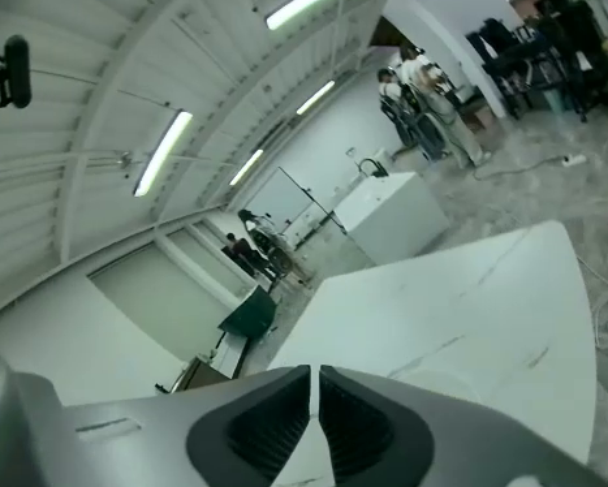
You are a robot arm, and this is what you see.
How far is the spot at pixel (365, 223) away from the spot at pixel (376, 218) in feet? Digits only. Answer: 0.4
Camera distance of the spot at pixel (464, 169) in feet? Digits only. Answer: 6.8
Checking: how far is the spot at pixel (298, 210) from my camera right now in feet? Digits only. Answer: 13.2
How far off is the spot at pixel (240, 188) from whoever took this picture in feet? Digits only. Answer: 17.3
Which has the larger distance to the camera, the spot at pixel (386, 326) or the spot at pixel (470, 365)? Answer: spot at pixel (386, 326)
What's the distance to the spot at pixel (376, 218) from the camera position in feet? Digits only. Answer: 5.4
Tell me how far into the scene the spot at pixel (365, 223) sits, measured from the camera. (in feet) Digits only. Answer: 5.5
